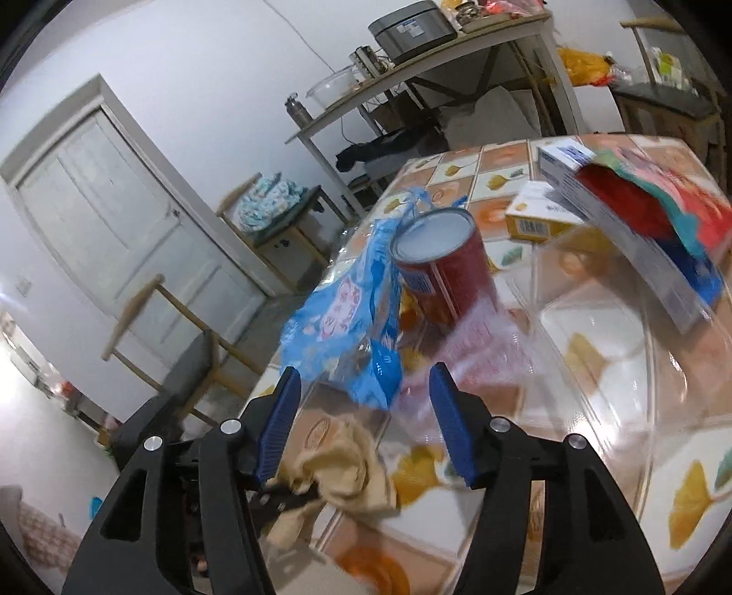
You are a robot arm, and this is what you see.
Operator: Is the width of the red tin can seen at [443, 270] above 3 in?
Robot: No
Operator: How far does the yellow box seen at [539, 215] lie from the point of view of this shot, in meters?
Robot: 0.226 m
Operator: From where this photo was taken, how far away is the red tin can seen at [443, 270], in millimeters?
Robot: 174 mm
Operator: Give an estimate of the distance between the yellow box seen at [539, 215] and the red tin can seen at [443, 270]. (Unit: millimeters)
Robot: 146 mm
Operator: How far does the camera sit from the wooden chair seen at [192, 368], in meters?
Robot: 0.781 m
